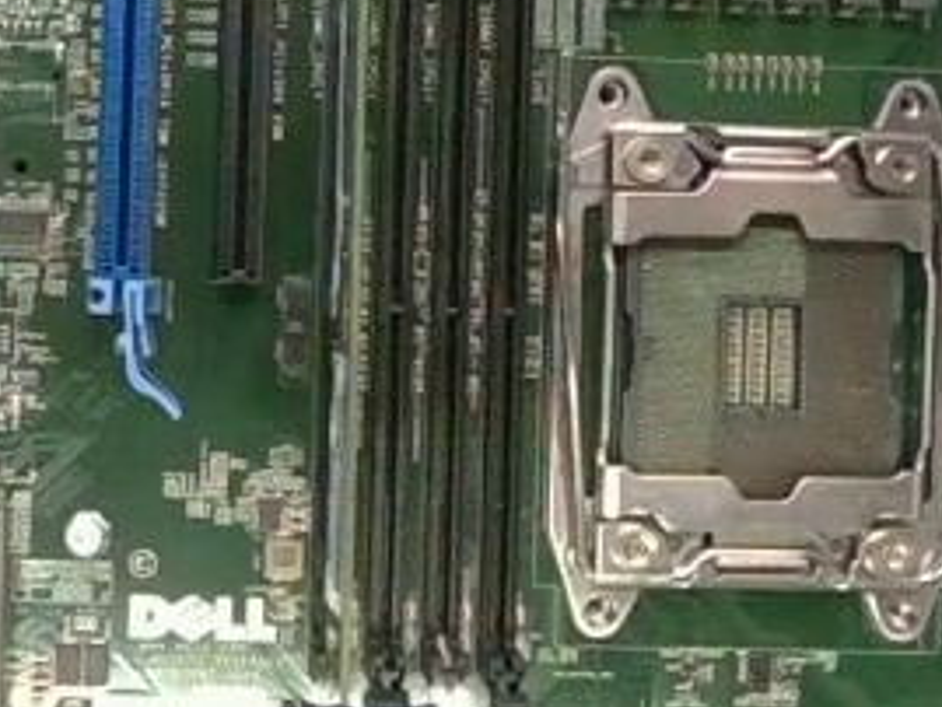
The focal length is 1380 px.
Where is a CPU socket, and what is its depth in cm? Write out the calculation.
Location: (765, 372)
Edges: (768, 588), (773, 129)
Size in pixels = sqrt((773 - 768)^2 + (588 - 129)^2) = 459 px
True size: about 8.2 cm
Depth = focal length * true size / size in pixels = 1380 * 8.2 / 459 = 24.7 cm
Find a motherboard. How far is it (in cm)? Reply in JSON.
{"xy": [281, 138], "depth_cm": 25.0}
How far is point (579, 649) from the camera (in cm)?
25.0
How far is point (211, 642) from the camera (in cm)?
24.8
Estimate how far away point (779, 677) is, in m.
0.251
